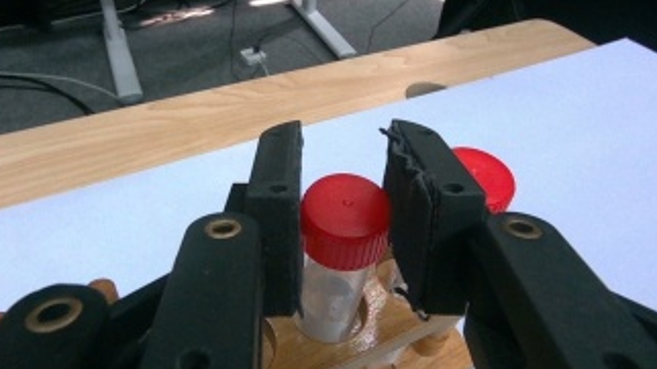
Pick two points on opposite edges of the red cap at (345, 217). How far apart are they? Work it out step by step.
Physical size ≈ 1.9 cm
Edge pixels: (345, 174), (345, 270)
Size in the image = 270 - 174 = 96 px
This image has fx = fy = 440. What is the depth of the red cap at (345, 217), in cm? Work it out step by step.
Depth = focal length · physical size / size in the image = 440 · 1.9 / 96 = 8.7 cm
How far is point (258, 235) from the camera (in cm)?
6.9
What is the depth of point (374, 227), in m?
0.084
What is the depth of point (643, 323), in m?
0.064
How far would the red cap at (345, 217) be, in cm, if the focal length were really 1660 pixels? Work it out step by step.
Depth = focal length · physical size / size in the image = 1660 · 1.9 / 96 = 32.9 cm
